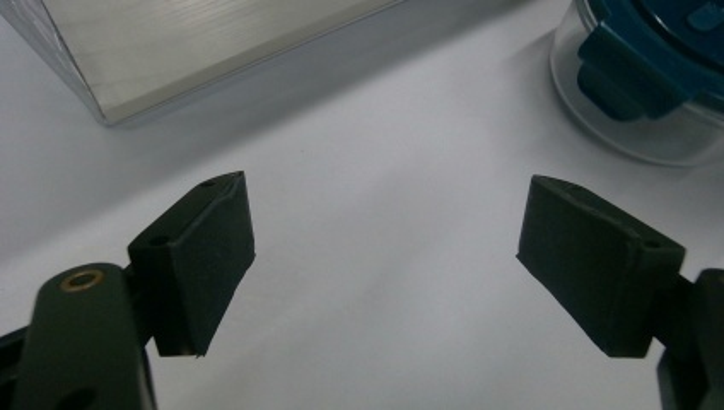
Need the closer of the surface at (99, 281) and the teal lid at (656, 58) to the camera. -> The surface at (99, 281).
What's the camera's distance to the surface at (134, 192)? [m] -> The depth is 0.185 m.
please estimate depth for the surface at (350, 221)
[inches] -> I'd estimate 7.5 in.
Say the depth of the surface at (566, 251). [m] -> It's 0.089 m away.
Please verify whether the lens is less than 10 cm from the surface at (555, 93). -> no
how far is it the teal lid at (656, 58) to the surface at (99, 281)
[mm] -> My estimate is 221 mm.
